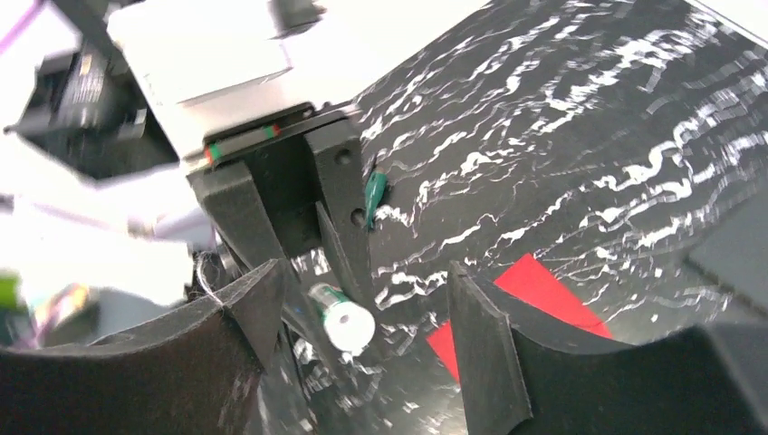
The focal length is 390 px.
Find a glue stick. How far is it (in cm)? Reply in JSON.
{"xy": [348, 319], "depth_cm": 17.9}
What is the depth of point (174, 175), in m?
0.759
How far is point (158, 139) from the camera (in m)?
0.225
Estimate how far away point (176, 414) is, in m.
0.069
